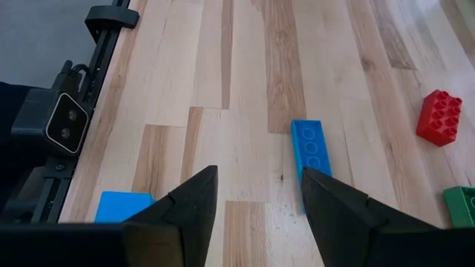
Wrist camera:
[request] need to line up on the blue block, how much each way
Round it. Tell me briefly.
[reply] Roughly 10 centimeters to the left and 6 centimeters down.
[request] how much to nudge the hand left or right for the long blue brick at (312, 151)
Round it. Tell me briefly.
[reply] Best guess: 7 centimeters to the right.
[request] how much left or right till im lined up with the red brick at (438, 116)
Round it. Tell me briefly.
[reply] Should be 22 centimeters to the right.
[request] From the tips of the fingers, how far forward along the approach axis is the long blue brick at (312, 151)? Round it. Tell me briefly.
[reply] That'd be 13 centimeters.
[request] How much more forward travel do the fingers need to be level with the blue block? Round it. Tell me briefly.
[reply] Approx. 6 centimeters.
